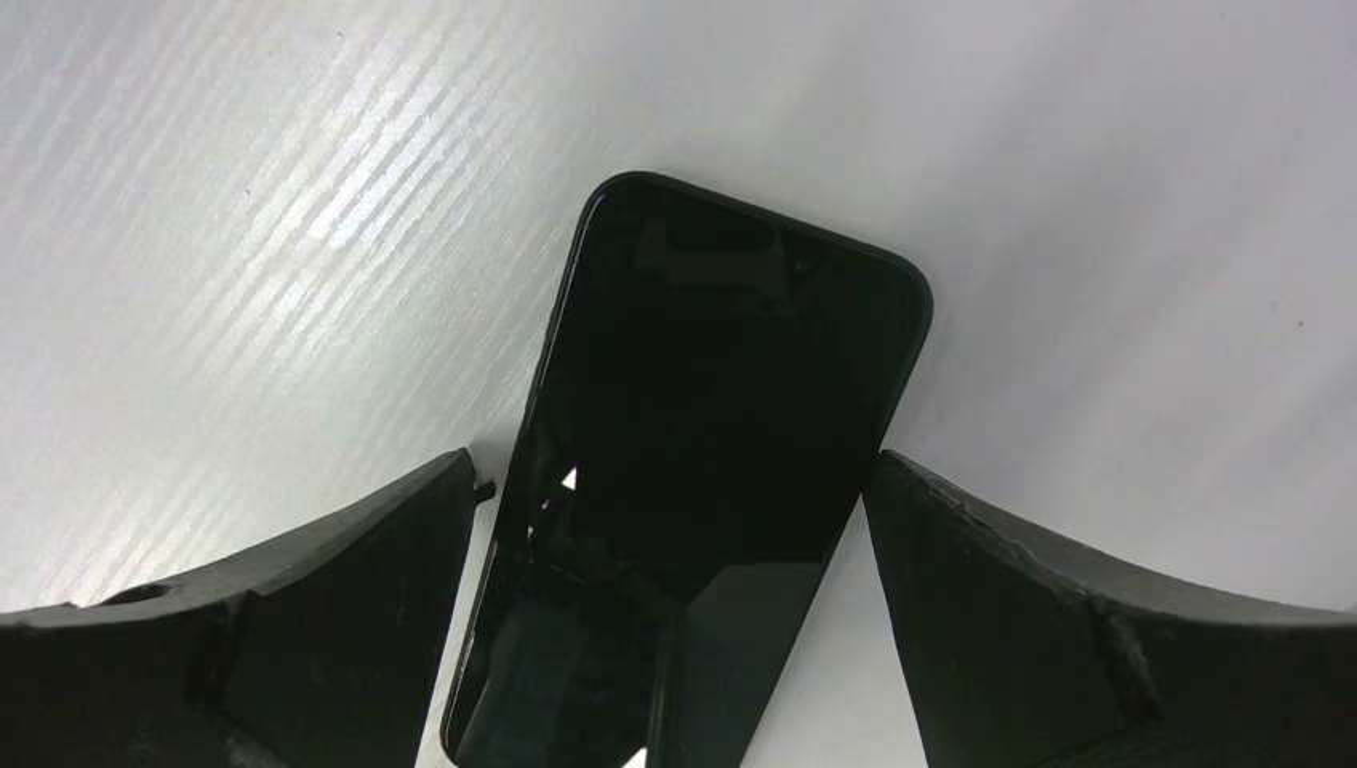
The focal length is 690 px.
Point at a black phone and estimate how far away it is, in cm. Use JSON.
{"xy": [736, 332], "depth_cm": 13.8}
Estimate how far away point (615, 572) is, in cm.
15.3
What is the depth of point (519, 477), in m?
0.150
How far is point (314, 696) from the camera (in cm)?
8.3
